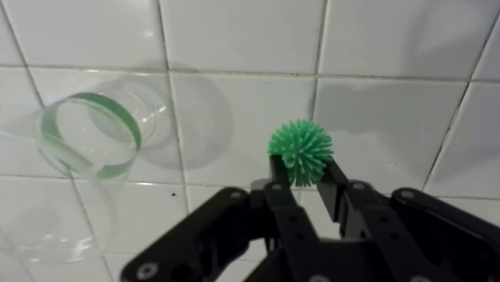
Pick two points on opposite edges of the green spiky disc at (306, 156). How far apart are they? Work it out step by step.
Physical span ≈ 4.0 cm
Endpoints: (282, 125), (322, 175)
Span in pixels = √((322 - 282)² + (175 - 125)²) = 64 px
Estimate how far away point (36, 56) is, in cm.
21.9
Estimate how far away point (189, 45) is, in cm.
20.9
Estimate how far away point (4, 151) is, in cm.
27.1
